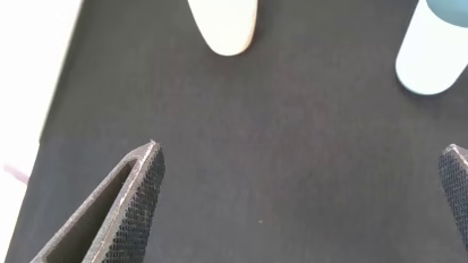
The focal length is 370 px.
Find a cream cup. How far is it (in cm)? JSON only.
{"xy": [220, 13], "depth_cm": 36.8}
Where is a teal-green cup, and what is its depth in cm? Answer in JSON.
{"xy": [445, 34], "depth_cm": 31.3}
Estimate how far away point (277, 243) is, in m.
0.33
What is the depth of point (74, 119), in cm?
39.8
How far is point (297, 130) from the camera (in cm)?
38.4
